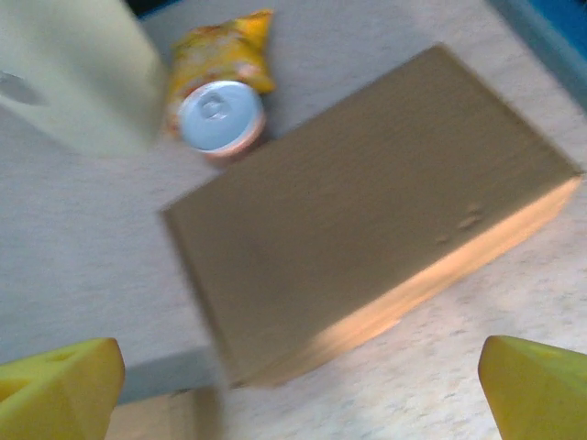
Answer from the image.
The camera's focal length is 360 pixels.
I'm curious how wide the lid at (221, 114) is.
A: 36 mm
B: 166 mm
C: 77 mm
C
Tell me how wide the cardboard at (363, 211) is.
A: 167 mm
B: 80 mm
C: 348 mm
A
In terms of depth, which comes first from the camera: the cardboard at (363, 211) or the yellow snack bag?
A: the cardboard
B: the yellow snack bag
A
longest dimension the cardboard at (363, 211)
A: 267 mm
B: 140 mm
A
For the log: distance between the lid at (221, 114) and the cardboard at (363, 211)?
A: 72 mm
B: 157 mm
B
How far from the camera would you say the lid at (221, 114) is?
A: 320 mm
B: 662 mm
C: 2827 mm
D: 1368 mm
A
